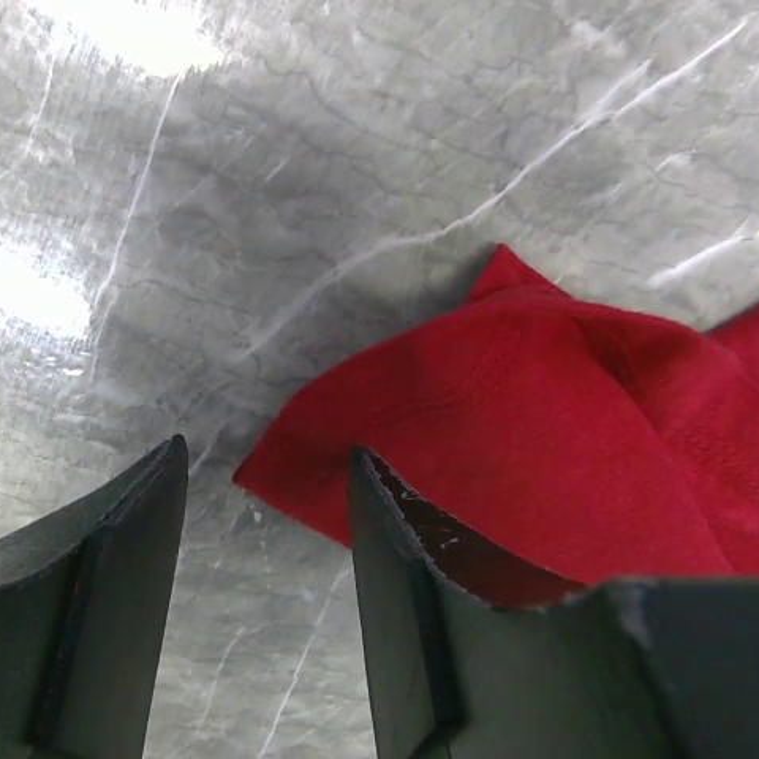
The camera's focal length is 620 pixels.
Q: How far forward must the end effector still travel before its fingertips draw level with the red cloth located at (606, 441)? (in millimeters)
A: 11 millimeters
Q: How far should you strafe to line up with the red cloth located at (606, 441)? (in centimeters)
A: 8.9 centimeters to the right
